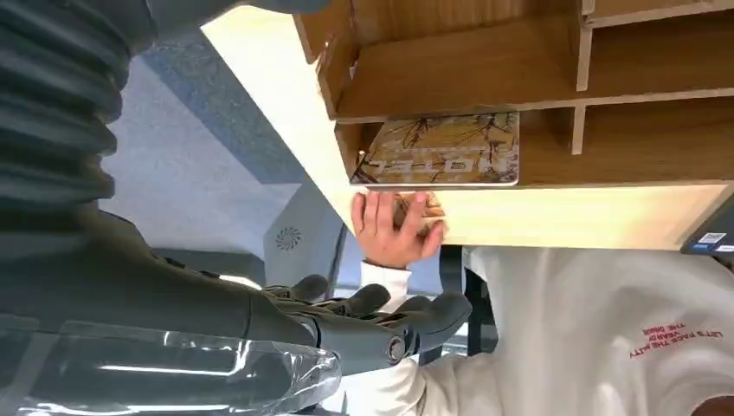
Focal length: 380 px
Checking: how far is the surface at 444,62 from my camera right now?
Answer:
0.17 metres.
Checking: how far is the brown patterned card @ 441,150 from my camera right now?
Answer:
0.14 metres.
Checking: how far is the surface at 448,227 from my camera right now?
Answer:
0.51 metres.
